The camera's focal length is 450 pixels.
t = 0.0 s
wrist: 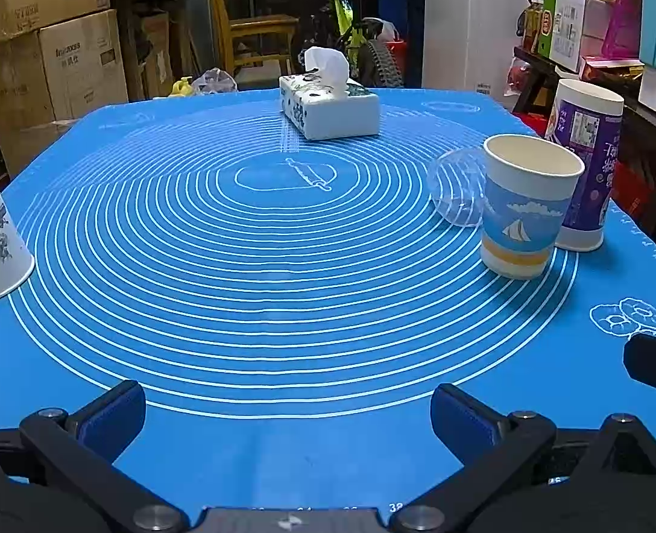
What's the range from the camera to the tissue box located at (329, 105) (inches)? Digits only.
19.0

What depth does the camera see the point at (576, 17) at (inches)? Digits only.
34.9

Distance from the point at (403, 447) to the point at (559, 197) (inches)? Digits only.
7.0

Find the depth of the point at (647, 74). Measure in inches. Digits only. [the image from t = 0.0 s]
27.8

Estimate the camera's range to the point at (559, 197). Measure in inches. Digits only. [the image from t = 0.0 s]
10.0

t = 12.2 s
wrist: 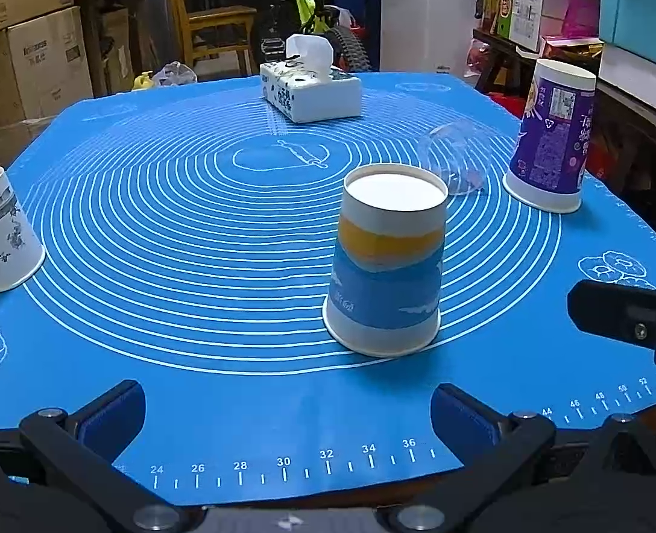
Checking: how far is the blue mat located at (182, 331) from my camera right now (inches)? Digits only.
10.0

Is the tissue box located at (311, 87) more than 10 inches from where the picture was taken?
Yes.

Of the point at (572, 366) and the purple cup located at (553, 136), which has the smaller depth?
point at (572, 366)

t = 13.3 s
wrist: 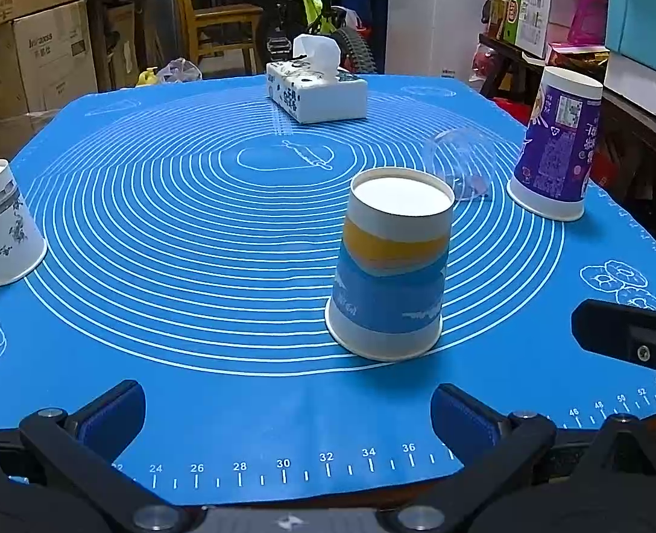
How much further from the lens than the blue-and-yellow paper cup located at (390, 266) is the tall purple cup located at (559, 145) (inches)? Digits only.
5.0

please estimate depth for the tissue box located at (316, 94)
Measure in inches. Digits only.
19.6

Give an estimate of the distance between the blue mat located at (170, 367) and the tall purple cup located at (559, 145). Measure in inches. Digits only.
13.5

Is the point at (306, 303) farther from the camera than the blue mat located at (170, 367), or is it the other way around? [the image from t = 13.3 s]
point at (306, 303)

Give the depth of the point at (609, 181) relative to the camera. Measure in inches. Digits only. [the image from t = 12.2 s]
31.2

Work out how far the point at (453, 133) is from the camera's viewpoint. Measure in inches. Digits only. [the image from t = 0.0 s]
21.2

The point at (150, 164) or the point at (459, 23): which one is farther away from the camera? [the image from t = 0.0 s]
point at (459, 23)

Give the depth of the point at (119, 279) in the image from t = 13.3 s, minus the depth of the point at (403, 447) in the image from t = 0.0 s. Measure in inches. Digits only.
3.5

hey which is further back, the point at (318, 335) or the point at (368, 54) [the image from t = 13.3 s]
point at (368, 54)

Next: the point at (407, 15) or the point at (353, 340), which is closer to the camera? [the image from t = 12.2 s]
point at (353, 340)

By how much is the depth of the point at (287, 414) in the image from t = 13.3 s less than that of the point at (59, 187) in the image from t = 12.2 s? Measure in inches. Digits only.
7.5

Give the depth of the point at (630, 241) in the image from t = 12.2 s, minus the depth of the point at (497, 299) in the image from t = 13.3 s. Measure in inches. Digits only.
2.2

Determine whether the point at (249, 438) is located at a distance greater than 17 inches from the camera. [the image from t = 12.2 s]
No.

